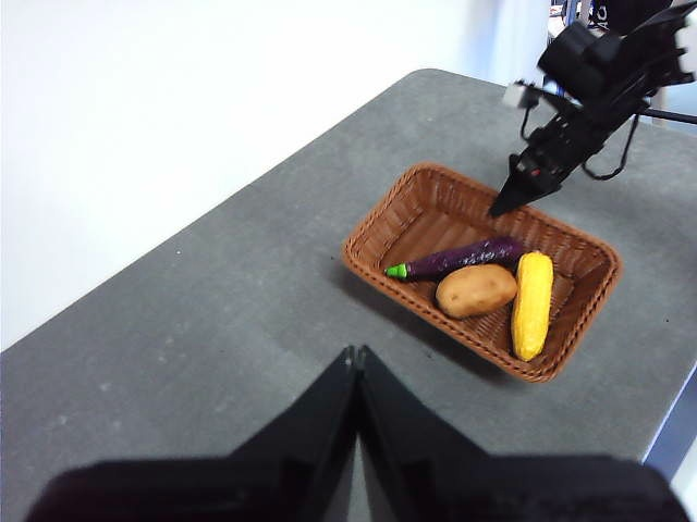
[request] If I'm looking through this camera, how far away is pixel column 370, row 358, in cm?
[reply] 12.2 cm.
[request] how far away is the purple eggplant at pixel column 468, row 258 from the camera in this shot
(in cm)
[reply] 66.4 cm.
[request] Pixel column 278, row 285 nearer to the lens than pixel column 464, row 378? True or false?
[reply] False.
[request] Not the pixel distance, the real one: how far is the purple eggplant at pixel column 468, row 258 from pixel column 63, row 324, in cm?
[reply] 63.3 cm.
